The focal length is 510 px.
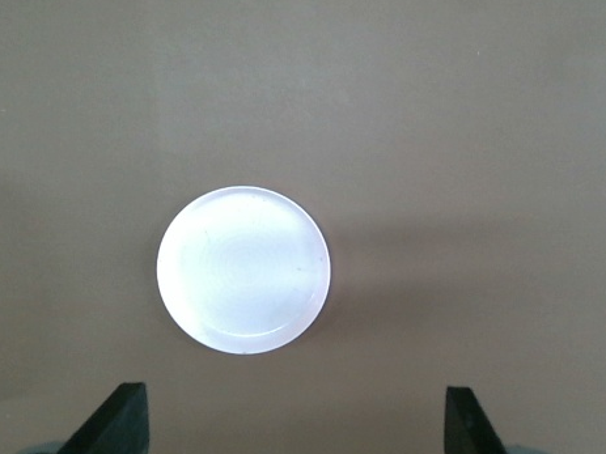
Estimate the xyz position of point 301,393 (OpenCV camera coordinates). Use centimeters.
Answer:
(-0.1, 19.1, 58.8)

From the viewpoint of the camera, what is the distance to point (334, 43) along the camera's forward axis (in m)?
0.529

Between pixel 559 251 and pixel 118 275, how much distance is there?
0.495 meters

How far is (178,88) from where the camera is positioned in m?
0.538

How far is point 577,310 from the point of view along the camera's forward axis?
1.870ft

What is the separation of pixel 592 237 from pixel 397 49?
1.009ft

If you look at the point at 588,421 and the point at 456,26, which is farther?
the point at 588,421

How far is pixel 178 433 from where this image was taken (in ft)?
1.960

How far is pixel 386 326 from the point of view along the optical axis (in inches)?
22.64

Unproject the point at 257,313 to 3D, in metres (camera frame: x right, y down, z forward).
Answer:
(-0.050, 0.096, 0.571)

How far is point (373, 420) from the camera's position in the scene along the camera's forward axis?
59.2cm

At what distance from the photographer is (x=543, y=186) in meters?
0.549

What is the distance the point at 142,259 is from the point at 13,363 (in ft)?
0.617

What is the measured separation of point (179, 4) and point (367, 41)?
0.649 feet

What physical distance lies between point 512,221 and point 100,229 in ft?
1.492

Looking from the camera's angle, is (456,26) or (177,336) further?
(177,336)

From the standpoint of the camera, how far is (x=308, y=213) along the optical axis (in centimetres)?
55.6

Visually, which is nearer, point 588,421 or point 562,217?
point 562,217

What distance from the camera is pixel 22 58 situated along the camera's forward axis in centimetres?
53.5

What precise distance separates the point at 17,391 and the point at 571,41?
727 mm

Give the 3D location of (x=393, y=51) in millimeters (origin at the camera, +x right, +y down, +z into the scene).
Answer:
(96, -187, 529)
